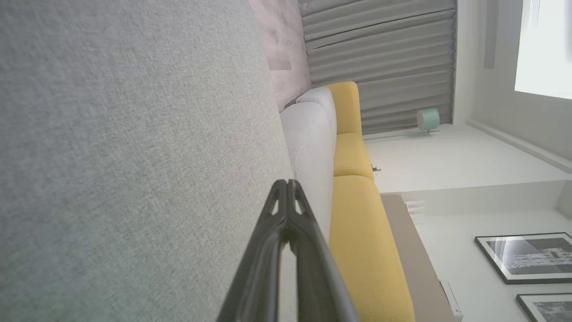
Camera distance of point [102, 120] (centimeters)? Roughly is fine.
10
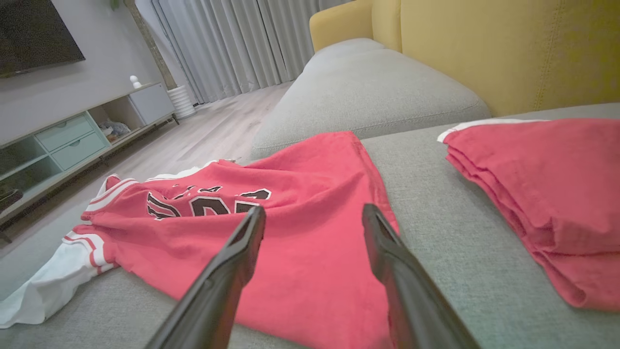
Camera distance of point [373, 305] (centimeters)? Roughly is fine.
13
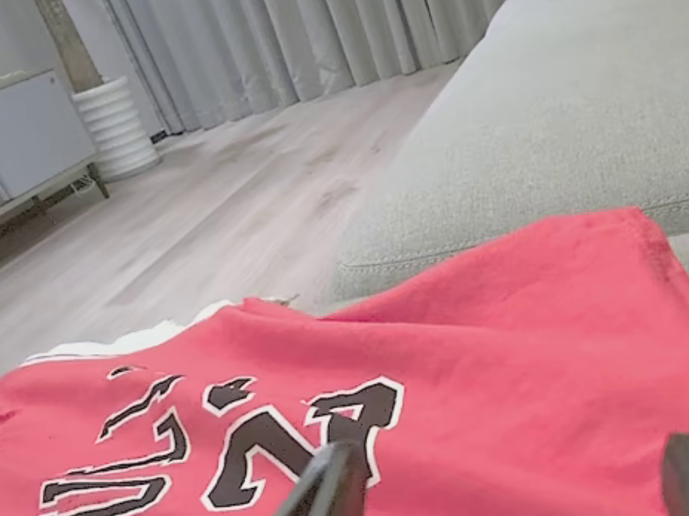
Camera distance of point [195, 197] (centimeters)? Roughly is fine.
269
